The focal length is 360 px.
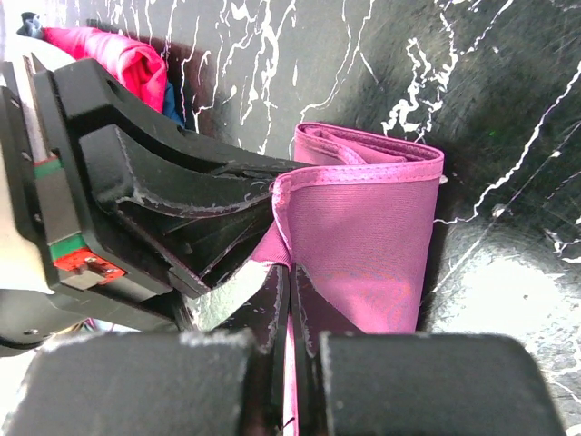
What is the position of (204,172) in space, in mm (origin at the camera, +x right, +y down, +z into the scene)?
(-34, -19, 136)

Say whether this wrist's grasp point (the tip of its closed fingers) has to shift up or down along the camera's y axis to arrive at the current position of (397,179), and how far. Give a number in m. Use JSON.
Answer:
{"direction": "up", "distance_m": 0.036}

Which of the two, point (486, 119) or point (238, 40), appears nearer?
point (486, 119)

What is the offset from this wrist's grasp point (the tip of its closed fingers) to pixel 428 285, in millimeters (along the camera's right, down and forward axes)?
(70, 13, 31)

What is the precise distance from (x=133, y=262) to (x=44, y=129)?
45 millimetres

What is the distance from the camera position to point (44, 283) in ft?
0.279

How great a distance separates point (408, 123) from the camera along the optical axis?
16.5 centimetres

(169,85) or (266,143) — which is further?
(169,85)

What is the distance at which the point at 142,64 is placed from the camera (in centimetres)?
28.1

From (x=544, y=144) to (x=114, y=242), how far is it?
149 millimetres

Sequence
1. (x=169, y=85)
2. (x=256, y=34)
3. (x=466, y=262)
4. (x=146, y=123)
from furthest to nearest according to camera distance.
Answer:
(x=169, y=85) > (x=256, y=34) > (x=466, y=262) > (x=146, y=123)

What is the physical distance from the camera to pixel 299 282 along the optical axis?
0.115 m

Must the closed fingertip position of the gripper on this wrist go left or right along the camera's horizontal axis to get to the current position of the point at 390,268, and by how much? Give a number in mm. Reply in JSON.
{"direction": "right", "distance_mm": 44}

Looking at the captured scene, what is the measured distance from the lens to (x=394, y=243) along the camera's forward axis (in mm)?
151

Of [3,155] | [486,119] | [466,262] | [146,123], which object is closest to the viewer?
[3,155]

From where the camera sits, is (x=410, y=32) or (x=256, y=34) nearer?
(x=410, y=32)

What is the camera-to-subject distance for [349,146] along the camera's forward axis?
0.180 m

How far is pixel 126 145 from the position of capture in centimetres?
9.5

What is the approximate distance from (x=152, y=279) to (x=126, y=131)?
4.5cm

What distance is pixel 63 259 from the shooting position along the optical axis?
0.083 metres

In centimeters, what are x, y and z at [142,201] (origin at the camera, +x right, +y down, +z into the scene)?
(-3.9, -0.5, 9.0)

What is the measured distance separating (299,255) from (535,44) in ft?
0.377

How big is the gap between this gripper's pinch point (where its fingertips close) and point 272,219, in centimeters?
2.7

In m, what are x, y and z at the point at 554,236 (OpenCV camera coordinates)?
(0.101, 0.006, 0.137)

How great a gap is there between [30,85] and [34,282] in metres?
0.060

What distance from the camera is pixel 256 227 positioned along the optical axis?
0.163 metres
